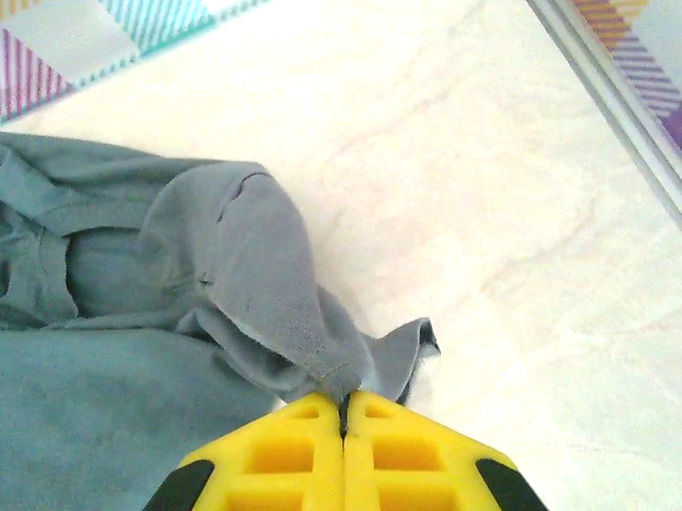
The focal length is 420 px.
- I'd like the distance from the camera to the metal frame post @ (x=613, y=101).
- The estimated depth of the metal frame post @ (x=613, y=101) from the camera is 14.4 inches.
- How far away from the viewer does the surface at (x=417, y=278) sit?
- From the viewpoint of this photo, the surface at (x=417, y=278) is 13.6 inches away.
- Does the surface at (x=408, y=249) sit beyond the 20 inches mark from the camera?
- no
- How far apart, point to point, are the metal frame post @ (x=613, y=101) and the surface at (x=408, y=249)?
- The 3D distance between the metal frame post @ (x=613, y=101) and the surface at (x=408, y=249) comes to 8.9 inches.
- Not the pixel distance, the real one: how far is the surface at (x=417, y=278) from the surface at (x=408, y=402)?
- The real-world distance between the surface at (x=417, y=278) and the surface at (x=408, y=402) is approximately 3.9 inches.
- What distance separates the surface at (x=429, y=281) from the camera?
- In camera coordinates, the surface at (x=429, y=281) has a depth of 13.5 inches.
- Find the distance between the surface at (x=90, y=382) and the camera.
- The camera sees the surface at (x=90, y=382) at a depth of 13.3 inches.
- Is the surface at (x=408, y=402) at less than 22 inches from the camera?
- yes
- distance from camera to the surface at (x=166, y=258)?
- The depth at the surface at (x=166, y=258) is 14.2 inches.
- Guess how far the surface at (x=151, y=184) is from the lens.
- The depth at the surface at (x=151, y=184) is 15.3 inches.
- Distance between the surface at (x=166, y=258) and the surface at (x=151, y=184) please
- From the surface at (x=166, y=258) to the surface at (x=151, y=184) it is 3.1 inches.
